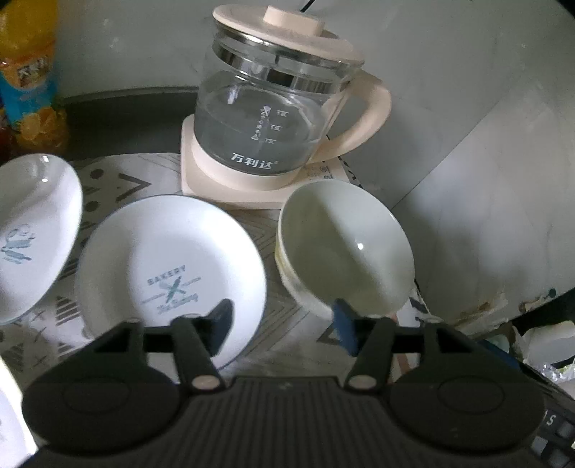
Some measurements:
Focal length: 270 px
Tell me the distance from the viewpoint to the deep white bowl located at (344, 248). No need to be exact.
The estimated depth of the deep white bowl located at (344, 248) from the camera is 33cm.
The surface at (484, 93) and the surface at (206, 121): which of them is farther from the lens?
Given the surface at (484, 93) and the surface at (206, 121), the farther one from the lens is the surface at (484, 93).
Could you estimate how far the patterned mat located at (118, 184) is from the camera? No need to be exact.
The distance between the lens and the patterned mat located at (118, 184) is 27cm.
From this vantage point, how far off is the white plate printed BAKERY located at (169, 266)? No need to be exact.
From the viewpoint of this photo, the white plate printed BAKERY located at (169, 266) is 25cm away.
i need the depth for the surface at (498, 159)
No need to be exact.
Looking through the camera, the surface at (498, 159) is about 60cm away.
